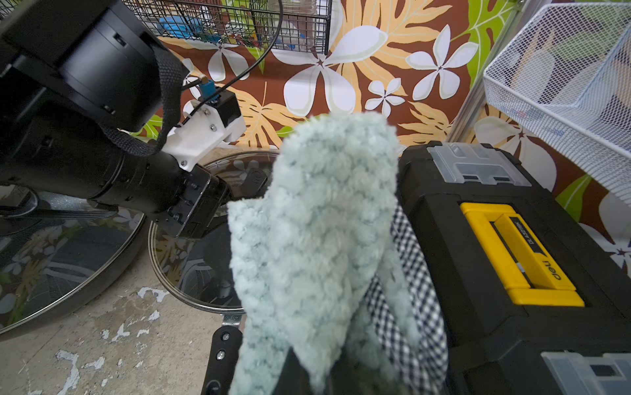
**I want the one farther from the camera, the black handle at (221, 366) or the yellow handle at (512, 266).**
It would be the yellow handle.

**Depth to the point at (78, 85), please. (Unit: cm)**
The depth is 12.4 centimetres.

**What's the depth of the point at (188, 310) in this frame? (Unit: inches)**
Depth: 13.9 inches.

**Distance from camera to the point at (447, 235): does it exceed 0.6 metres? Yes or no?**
No

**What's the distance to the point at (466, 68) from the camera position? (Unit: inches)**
Maybe 19.9 inches.

